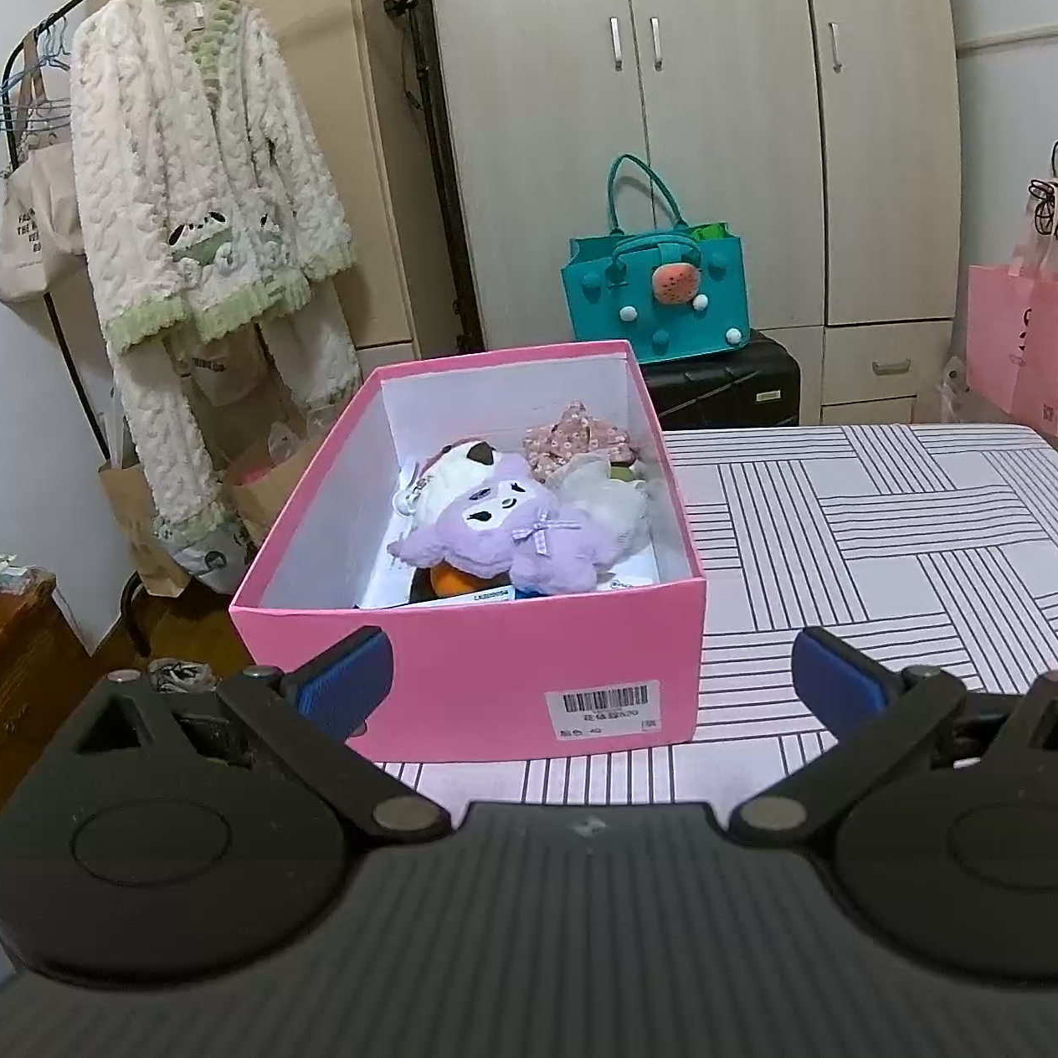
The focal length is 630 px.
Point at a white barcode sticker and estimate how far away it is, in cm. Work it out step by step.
Pixel: (603, 711)
Opposite edges: (551, 717), (658, 706)
Span in the image = sqrt((658 - 551)^2 + (717 - 706)^2) = 108 px
Physical span: about 4.7 cm
Depth = focal length * physical span / span in the image = 630 * 4.7 / 108 = 27.4 cm
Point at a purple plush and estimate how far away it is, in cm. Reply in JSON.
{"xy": [511, 523], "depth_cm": 33.4}
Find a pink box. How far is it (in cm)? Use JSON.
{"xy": [478, 674], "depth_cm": 24.5}
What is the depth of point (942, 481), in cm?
44.6
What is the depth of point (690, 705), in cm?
26.4
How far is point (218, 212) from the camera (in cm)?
75.5
